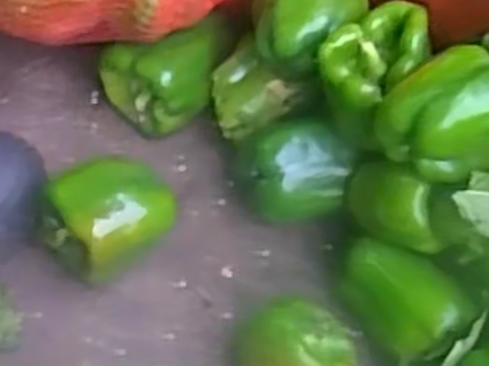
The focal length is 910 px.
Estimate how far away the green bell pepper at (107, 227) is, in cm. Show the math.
Endpoints: (39, 219), (175, 219)
Real size ≈ 9.4 cm
Size in the image = 175 − 39 = 136 px
Distance from the camera = focal length × real size ÷ size in the image = 910 × 9.4 ÷ 136 = 62.9 cm
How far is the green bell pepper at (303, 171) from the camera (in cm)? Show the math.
Endpoints: (238, 169), (354, 169)
Real size ≈ 8.3 cm
Size in the image = 354 − 238 = 116 px
Distance from the camera = focal length × real size ÷ size in the image = 910 × 8.3 ÷ 116 = 65.1 cm
